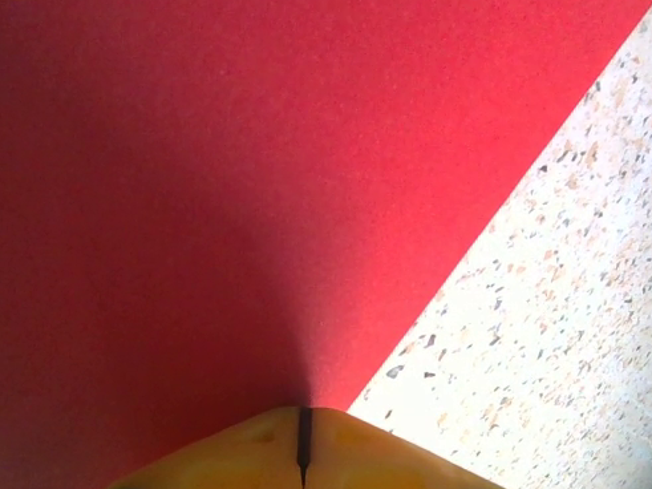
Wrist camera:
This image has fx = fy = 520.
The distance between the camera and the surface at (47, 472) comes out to 73 millimeters.
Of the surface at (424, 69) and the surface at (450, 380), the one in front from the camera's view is the surface at (424, 69).
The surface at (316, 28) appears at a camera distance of 65 millimeters.
